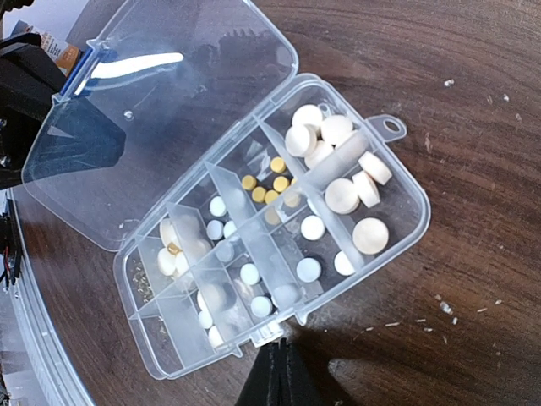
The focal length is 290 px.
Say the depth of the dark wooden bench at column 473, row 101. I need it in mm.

77 mm

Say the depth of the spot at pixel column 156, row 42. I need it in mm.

86 mm

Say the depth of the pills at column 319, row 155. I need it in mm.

93 mm

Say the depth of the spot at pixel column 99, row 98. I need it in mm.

94 mm

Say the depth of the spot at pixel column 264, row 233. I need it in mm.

96 mm

